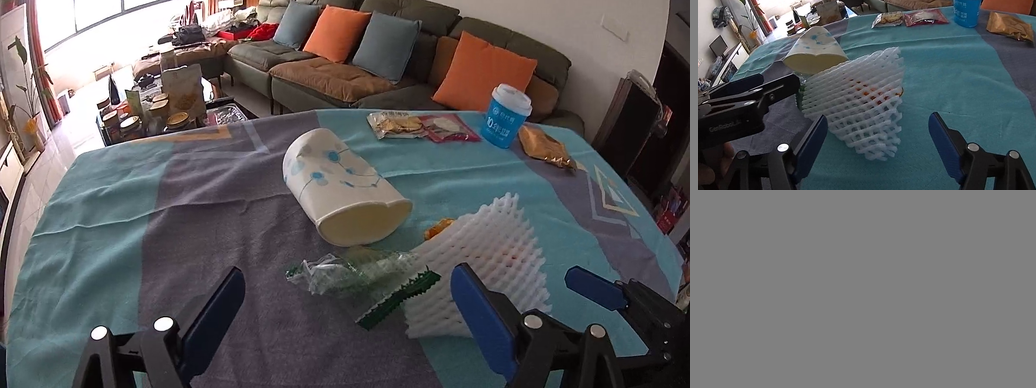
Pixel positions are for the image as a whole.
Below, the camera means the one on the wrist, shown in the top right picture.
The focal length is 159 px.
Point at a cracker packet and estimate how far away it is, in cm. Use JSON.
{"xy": [889, 19], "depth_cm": 29.9}
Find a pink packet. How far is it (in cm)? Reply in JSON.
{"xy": [925, 17], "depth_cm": 28.8}
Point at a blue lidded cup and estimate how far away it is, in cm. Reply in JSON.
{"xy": [966, 6], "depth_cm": 22.3}
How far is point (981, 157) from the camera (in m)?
0.058
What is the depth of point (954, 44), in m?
0.218
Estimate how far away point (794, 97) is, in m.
0.205
